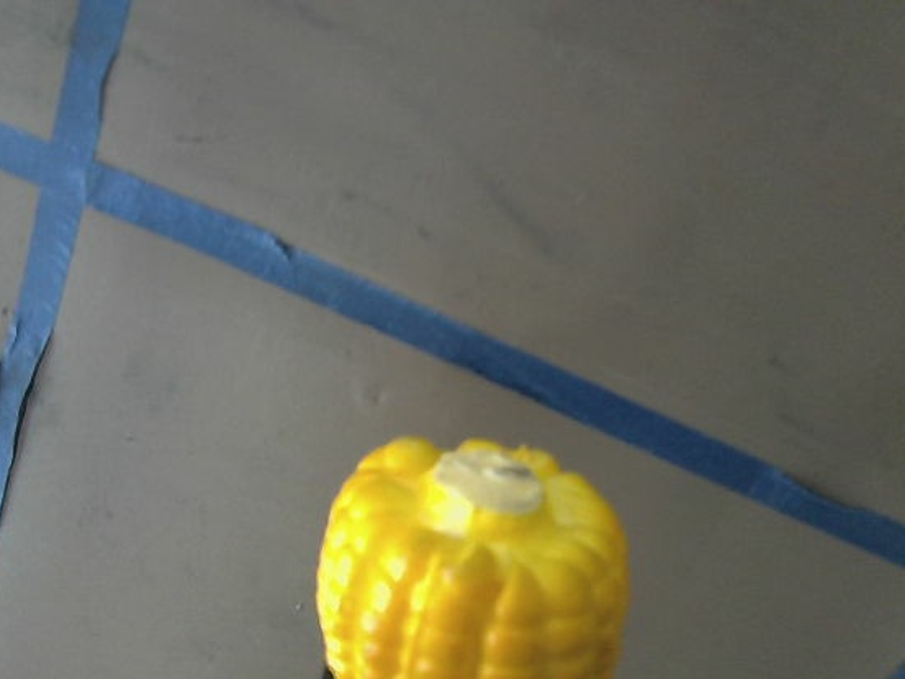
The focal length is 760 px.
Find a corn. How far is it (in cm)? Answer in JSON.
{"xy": [473, 576], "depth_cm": 9.9}
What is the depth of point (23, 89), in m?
0.16
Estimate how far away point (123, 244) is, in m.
0.17
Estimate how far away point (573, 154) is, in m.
0.15
